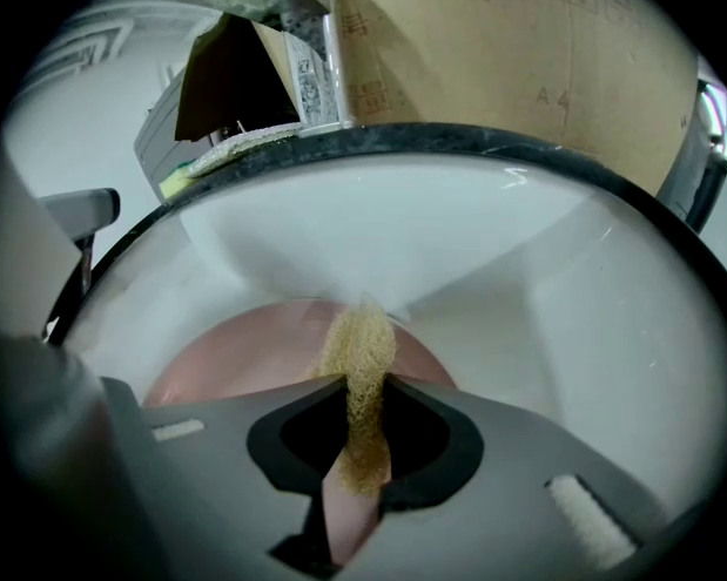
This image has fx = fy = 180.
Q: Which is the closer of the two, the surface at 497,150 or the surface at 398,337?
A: The surface at 497,150
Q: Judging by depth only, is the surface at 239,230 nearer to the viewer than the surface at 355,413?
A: No
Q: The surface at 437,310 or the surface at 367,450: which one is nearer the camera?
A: The surface at 367,450
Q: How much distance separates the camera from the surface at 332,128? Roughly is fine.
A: About 10 centimeters
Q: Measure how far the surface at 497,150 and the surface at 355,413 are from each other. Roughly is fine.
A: About 16 centimeters
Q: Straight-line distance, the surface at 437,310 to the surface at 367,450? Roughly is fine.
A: About 11 centimeters
